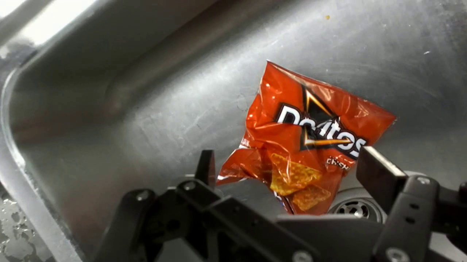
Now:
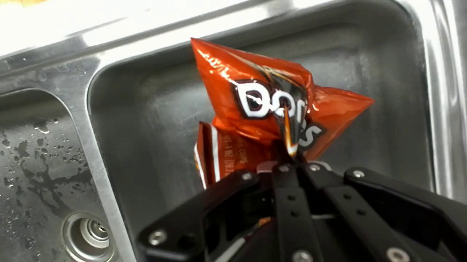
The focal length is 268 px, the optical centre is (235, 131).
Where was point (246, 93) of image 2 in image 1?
moved
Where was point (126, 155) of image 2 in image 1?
[106, 208]
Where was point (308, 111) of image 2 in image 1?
moved
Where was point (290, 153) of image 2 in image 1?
moved
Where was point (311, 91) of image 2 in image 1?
moved
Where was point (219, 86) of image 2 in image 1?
moved
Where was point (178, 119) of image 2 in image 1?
[175, 134]
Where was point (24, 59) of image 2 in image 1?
out of view
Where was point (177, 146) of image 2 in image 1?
[184, 172]
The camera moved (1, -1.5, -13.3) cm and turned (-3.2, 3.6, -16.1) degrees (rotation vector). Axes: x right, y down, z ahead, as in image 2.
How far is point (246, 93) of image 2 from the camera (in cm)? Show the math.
Match in image 1: it moved, so can't triangulate
Estimated depth ≈ 14.8 cm
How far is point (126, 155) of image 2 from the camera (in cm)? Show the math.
Match in image 1: (106, 208)
Lens distortion: small
With the camera's turn undone = (106, 208) rotated by (3.2, -3.6, 16.1) degrees = (71, 153)
Parallax in x = 71 − 126 = -55 px
Pixels from centre = 71 − 235 = -164 px
Depth = (focal length × move right − pixels from centre × move ahead) / parallax = (268 × 1 − (-164) × (-13.3)) / (-55) = (268 − 2181.2) / (-55) = -1913.2 / (-55) = 34.8 cm
